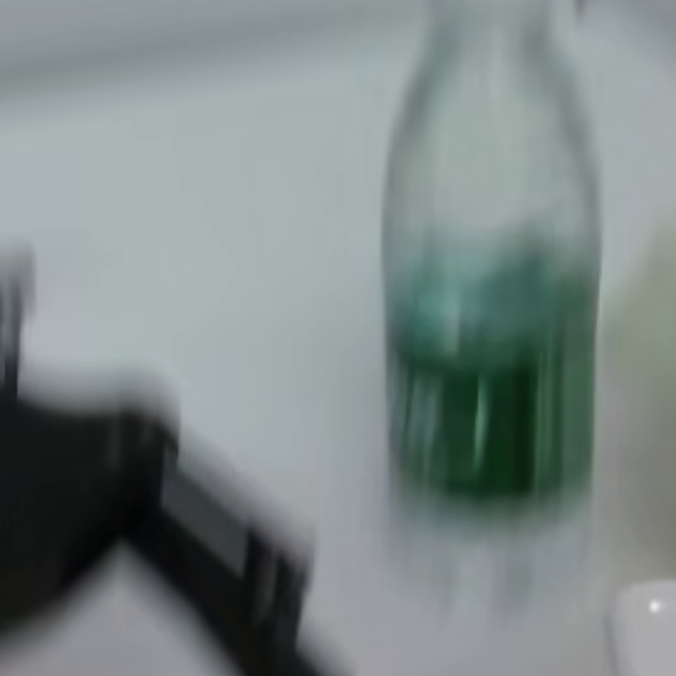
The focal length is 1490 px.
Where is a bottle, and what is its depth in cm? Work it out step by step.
Location: (494, 201)
Edges: (387, 204), (598, 204)
Size in the image = 598 − 387 = 211 px
Physical size ≈ 5.6 cm
Depth = focal length × physical size / size in the image = 1490 × 5.6 / 211 = 39.5 cm
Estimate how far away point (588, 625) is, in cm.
42.1
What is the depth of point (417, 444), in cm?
41.0
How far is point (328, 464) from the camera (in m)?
0.491
